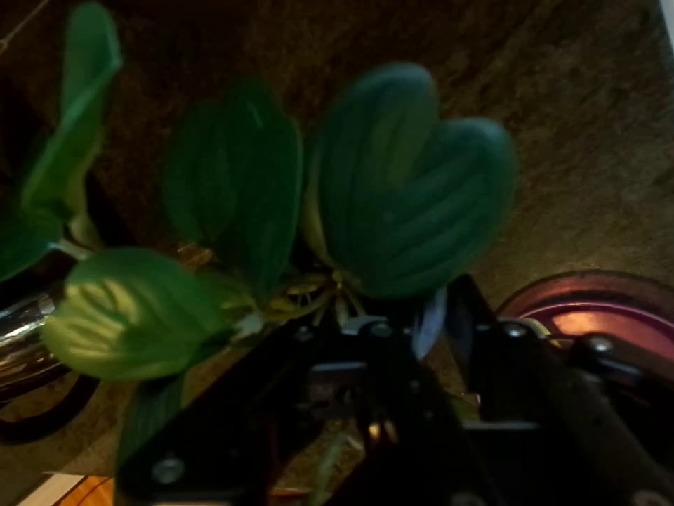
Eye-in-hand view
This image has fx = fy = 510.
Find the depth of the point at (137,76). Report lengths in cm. 50.0 centimetres
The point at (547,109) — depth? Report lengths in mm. 357 millimetres
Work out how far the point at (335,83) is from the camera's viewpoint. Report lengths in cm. 41.4 centimetres
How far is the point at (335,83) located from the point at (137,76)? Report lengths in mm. 213 millimetres
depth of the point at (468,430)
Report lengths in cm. 9.4 centimetres
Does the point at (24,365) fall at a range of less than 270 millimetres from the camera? no
